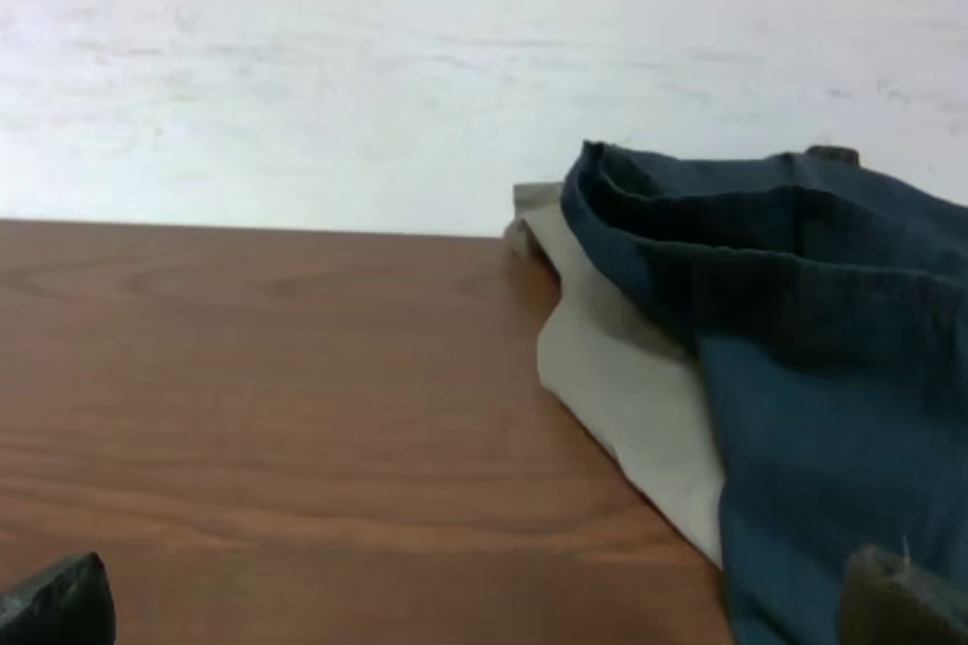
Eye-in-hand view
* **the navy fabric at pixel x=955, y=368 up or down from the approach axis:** down
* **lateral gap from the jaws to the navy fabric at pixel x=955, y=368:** right by 15.5 centimetres
